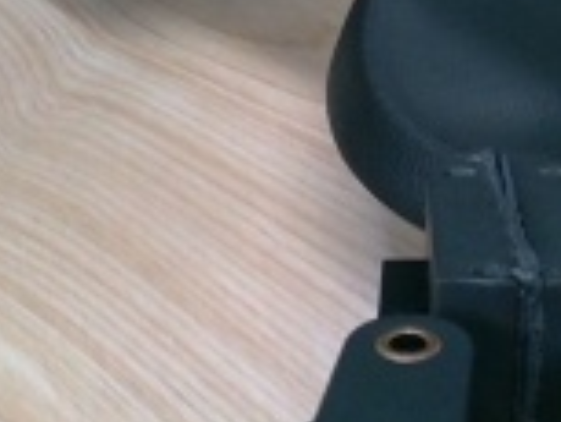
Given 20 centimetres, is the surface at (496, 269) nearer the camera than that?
yes
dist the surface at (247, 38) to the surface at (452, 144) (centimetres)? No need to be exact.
approx. 10 centimetres
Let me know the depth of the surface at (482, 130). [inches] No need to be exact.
approx. 4 inches
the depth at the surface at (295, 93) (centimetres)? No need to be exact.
approx. 18 centimetres
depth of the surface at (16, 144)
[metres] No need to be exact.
approx. 0.20 metres
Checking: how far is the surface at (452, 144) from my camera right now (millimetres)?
approx. 102 millimetres
